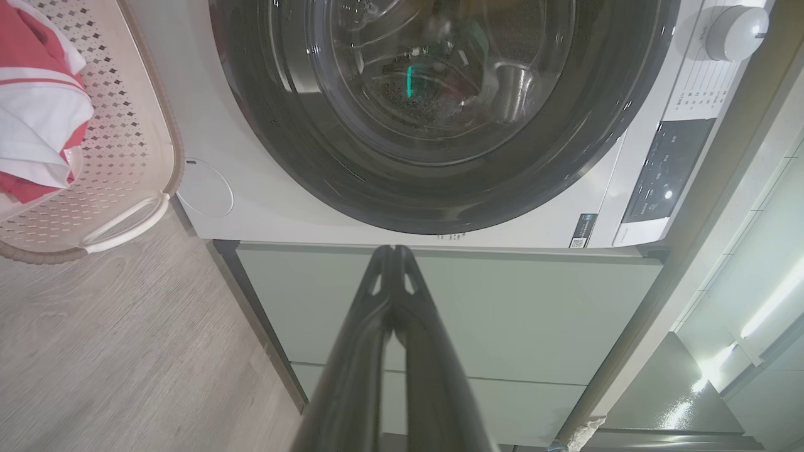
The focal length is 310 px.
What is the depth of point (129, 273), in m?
0.504
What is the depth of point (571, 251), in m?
0.551
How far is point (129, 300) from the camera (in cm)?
50.3
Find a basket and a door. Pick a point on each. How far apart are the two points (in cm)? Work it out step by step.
Basket: at (134, 151), depth ≈ 40.7 cm
Door: at (566, 176), depth ≈ 40.2 cm
Offset across the image ≈ 58.0 cm
Depth offset = 40.7 - 40.2 = 0.5 cm
Straight-line distance = √(offset across the image² + depth offset²) = √(58.0² + 0.5²) = 58.0 cm
